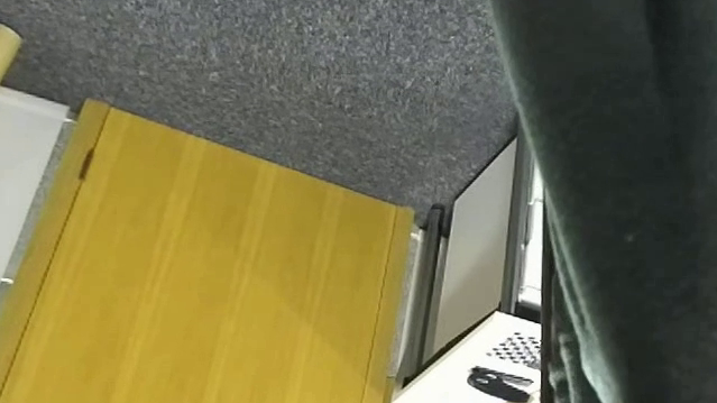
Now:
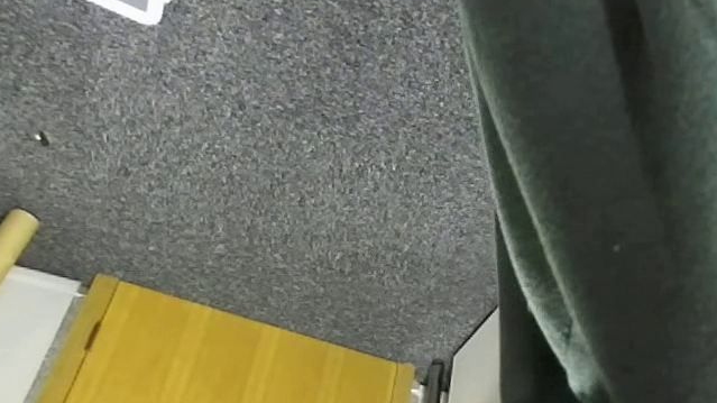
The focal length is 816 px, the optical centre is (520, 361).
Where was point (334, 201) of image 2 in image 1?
[334, 29]
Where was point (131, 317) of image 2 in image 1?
[124, 146]
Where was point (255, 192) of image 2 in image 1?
[249, 16]
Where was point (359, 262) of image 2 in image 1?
[359, 97]
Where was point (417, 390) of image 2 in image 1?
[417, 234]
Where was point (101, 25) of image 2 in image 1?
out of view
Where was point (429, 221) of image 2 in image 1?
[433, 56]
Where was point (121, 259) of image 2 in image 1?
[111, 84]
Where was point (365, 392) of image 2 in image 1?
[364, 233]
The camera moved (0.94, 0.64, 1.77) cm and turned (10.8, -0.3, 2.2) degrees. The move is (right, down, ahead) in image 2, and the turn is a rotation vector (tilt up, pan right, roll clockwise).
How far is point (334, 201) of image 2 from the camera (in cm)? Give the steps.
Same point in image 1: (334, 29)
Lens distortion: small
With the camera's turn undone = (334, 29) rotated by (-10.8, 0.3, -2.2) degrees = (339, 204)
Parallax in x = 339 - 334 = 5 px, too small to triangulate
Depth by eye ≈ 206.8 cm
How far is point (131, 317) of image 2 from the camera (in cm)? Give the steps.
Same point in image 1: (124, 146)
Lens distortion: small
With the camera's turn undone = (124, 146) rotated by (-10.8, 0.3, -2.2) degrees = (136, 319)
Parallax in x = 136 - 131 = 5 px, too small to triangulate
Depth by eye ≈ 231.6 cm
